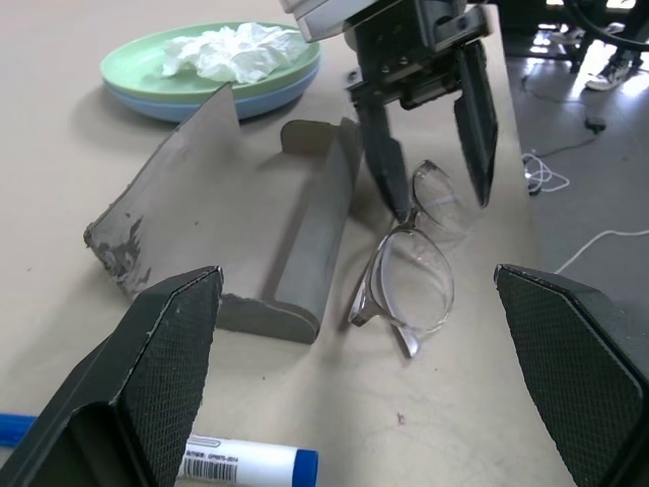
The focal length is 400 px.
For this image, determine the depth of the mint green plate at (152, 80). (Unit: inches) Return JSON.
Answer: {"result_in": 12.3}
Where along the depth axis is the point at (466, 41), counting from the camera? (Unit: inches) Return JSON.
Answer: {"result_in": 7.0}
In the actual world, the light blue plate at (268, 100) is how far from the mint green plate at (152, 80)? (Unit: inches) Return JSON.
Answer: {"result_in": 4.5}
